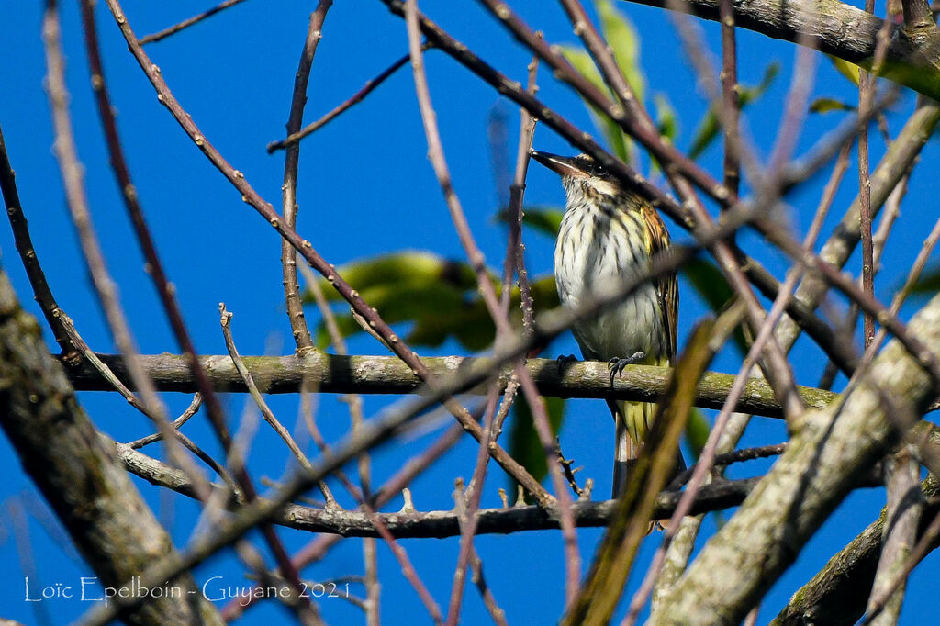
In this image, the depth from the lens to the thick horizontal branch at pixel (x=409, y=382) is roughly 662 mm.
